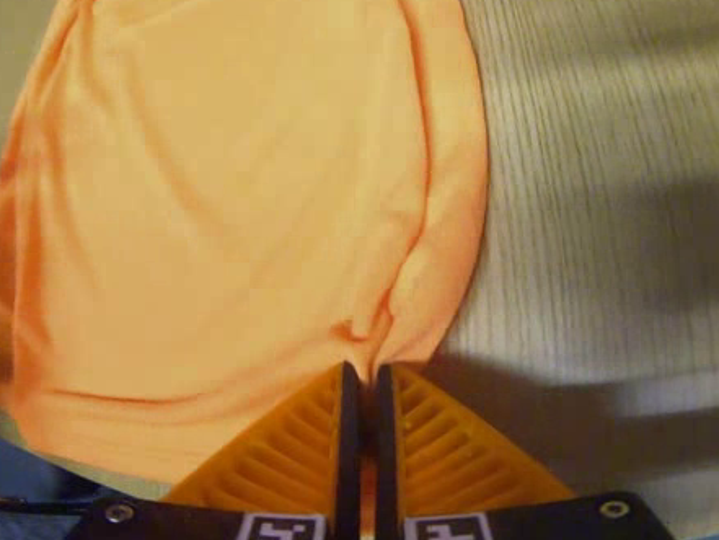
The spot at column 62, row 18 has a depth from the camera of 29.8 centimetres.
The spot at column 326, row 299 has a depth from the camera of 17.7 centimetres.
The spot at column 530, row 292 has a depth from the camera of 15.4 centimetres.
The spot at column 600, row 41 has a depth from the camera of 15.3 centimetres.
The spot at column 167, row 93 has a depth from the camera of 23.5 centimetres.
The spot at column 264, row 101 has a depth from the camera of 20.7 centimetres.
